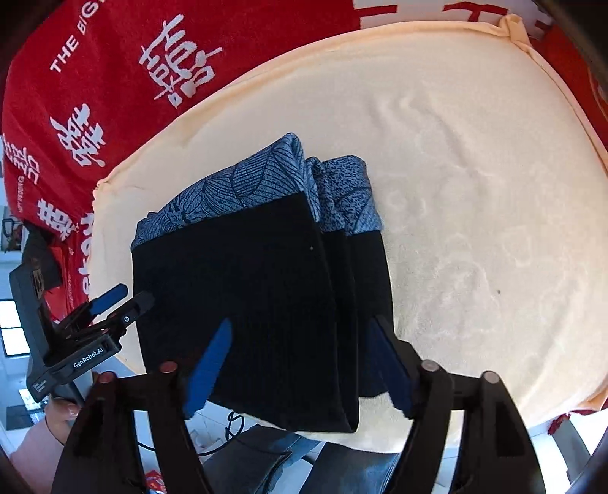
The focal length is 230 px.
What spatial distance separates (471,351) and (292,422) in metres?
0.14

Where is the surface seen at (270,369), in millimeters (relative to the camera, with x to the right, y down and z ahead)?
(-19, 73, 142)

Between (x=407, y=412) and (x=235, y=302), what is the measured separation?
0.414 feet

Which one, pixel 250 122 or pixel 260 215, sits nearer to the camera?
pixel 260 215

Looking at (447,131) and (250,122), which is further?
(250,122)

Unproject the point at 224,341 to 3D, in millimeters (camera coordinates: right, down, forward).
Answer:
(-38, 41, 108)

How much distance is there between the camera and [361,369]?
130mm

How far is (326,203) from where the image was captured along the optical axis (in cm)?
13.9

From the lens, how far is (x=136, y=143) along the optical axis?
319mm

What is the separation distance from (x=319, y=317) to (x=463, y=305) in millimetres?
113

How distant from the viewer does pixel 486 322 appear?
0.436 feet

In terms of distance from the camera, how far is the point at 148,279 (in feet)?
0.68

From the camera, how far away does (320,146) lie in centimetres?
19.1

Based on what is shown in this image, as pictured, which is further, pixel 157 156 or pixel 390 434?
pixel 157 156

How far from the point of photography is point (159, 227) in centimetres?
19.2

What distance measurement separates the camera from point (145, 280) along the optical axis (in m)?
0.21

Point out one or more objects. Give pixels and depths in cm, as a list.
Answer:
- pants (247, 285): 15.0 cm

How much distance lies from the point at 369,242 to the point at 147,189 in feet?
1.14
